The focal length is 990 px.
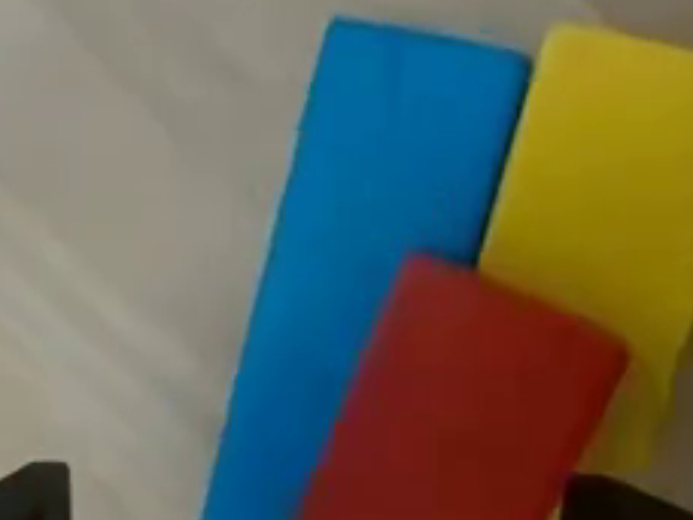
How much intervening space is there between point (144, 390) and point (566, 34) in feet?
0.245

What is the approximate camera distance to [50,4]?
14.4 cm

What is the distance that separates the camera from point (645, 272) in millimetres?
116

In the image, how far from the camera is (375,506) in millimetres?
111

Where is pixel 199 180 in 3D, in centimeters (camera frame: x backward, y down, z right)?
(-14.0, -1.1, -2.1)

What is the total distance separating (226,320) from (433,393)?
41 millimetres

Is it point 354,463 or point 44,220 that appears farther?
point 44,220

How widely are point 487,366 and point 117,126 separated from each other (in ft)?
0.219

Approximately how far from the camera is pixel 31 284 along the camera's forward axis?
0.145m

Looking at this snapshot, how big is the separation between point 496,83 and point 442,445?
43mm

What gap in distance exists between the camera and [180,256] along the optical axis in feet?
0.462

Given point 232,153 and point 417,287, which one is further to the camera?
point 232,153

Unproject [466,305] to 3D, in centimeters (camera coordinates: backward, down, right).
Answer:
(-10.8, 0.5, 1.3)

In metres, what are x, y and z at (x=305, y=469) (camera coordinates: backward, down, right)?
(-0.124, 0.027, -0.005)

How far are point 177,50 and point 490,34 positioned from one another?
0.043 metres

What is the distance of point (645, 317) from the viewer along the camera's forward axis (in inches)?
4.58

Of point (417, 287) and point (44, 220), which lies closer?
point (417, 287)

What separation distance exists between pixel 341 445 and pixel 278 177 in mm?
43

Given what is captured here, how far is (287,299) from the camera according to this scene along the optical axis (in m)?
0.124

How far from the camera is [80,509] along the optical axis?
0.145m

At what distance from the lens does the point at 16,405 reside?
0.480ft
